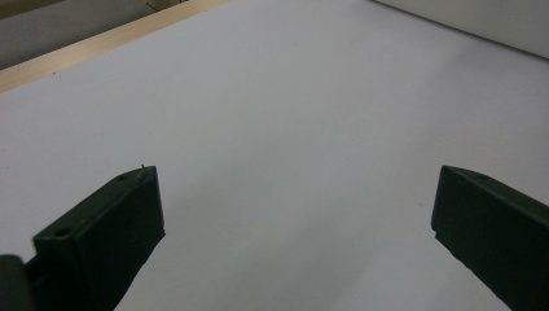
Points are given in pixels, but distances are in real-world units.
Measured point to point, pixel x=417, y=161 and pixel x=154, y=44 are thirty-two centimetres apart.
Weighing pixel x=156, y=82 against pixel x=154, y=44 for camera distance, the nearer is pixel x=156, y=82.
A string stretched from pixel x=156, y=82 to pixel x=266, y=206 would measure nineteen centimetres.
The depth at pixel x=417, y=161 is twenty-two centimetres.
